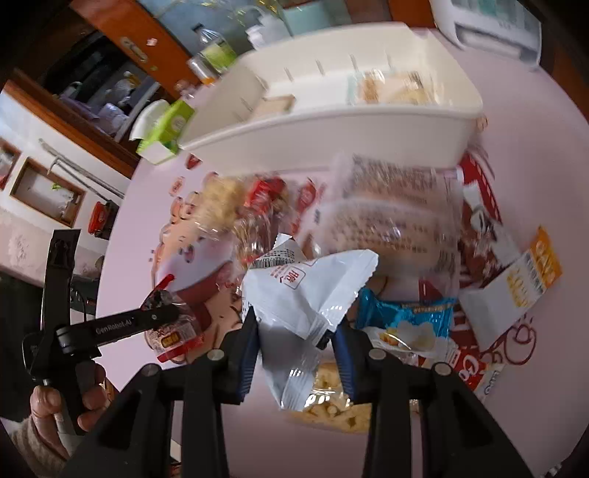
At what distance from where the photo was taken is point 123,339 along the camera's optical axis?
0.990 feet

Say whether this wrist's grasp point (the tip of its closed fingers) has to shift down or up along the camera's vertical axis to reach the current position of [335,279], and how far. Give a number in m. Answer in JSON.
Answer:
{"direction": "up", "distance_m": 0.024}

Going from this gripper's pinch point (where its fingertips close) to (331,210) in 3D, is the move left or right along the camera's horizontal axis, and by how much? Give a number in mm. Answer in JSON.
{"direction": "right", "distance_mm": 25}

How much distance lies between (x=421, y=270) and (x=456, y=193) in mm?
97

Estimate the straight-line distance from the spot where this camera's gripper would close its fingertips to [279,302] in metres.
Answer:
0.030

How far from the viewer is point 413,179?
5.53 inches

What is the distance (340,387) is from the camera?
0.457 ft

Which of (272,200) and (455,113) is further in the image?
(272,200)

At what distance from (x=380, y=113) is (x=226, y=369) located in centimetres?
18.3

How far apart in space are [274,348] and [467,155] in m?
0.260

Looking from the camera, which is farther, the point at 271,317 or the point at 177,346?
the point at 177,346

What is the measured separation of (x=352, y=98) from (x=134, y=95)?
65.32 inches

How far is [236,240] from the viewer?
217 millimetres

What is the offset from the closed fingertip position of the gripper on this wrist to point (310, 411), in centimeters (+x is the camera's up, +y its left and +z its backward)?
(-8.6, -1.1, -1.2)

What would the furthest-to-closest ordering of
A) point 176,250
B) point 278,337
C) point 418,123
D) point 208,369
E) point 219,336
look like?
point 176,250, point 219,336, point 418,123, point 278,337, point 208,369

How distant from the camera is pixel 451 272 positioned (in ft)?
0.441

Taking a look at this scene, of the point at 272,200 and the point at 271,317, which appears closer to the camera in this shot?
the point at 271,317

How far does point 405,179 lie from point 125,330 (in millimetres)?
223

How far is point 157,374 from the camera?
60 millimetres

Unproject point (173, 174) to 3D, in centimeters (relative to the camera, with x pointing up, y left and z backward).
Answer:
(15.2, 23.5, -37.2)

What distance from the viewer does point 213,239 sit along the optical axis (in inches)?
10.59

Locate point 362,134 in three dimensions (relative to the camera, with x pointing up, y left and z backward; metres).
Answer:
(0.100, -0.057, -0.165)

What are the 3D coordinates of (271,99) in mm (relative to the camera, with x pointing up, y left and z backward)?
(265, 42, -321)

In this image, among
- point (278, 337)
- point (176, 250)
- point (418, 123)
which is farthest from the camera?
point (176, 250)

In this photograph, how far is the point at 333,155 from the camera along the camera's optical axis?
205 millimetres

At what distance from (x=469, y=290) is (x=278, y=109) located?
0.346 m

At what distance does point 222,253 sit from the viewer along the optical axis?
0.840 ft
